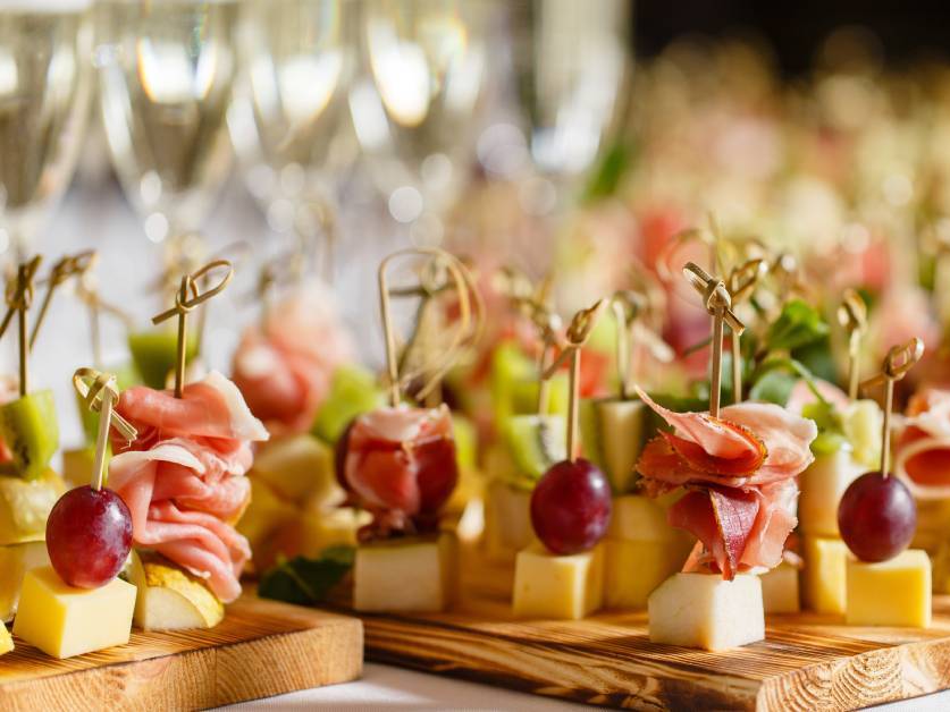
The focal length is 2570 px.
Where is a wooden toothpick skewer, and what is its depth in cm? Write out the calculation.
Position in the image: (188, 305)
Edges: (175, 395), (213, 260)
Size in pixels = √((213 - 175)² + (395 - 260)²) = 140 px
Physical size ≈ 3.2 cm
Distance from the camera = focal length · physical size / size in pixels = 2570 · 3.2 / 140 = 58.7 cm
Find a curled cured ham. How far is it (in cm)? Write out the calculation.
Position in the image: (188, 475)
Edges: (185, 386), (218, 598)
Size in pixels = √((218 - 185)² + (598 - 386)²) = 215 px
Physical size ≈ 4.8 cm
Distance from the camera = focal length · physical size / size in pixels = 2570 · 4.8 / 215 = 57.4 cm
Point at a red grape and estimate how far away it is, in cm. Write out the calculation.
Position in the image: (89, 536)
Edges: (82, 587), (94, 489)
Size in pixels = √((94 - 82)² + (587 - 489)²) = 99 px
Physical size ≈ 2.1 cm
Distance from the camera = focal length · physical size / size in pixels = 2570 · 2.1 / 99 = 54.5 cm
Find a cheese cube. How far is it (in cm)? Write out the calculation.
Position in the image: (73, 615)
Edges: (16, 612), (131, 617)
Size in pixels = √((131 - 16)² + (617 - 612)²) = 115 px
Physical size ≈ 2.4 cm
Distance from the camera = focal length · physical size / size in pixels = 2570 · 2.4 / 115 = 53.6 cm
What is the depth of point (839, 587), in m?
0.616
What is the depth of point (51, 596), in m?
0.544
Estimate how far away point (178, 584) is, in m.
0.575
